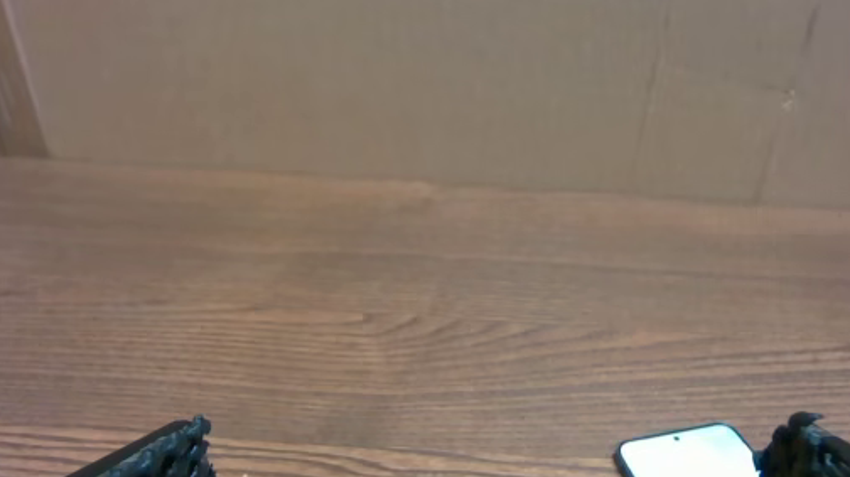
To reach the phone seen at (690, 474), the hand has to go right.
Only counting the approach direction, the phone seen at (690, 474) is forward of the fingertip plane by 5 inches.
